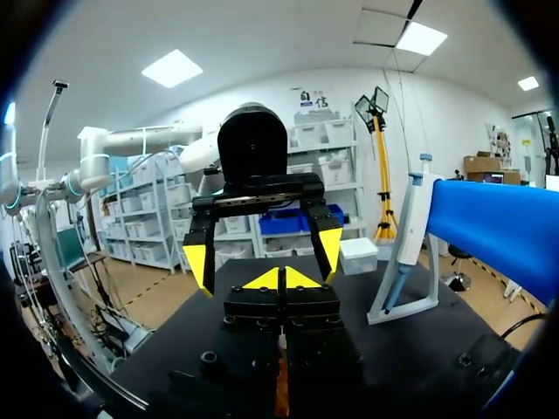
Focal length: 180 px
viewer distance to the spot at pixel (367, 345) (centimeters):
22.2
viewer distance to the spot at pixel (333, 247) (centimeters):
12.8
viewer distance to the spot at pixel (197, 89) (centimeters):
217.3
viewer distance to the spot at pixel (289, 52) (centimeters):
169.6
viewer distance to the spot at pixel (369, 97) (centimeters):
202.6
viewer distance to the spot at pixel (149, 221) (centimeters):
239.6
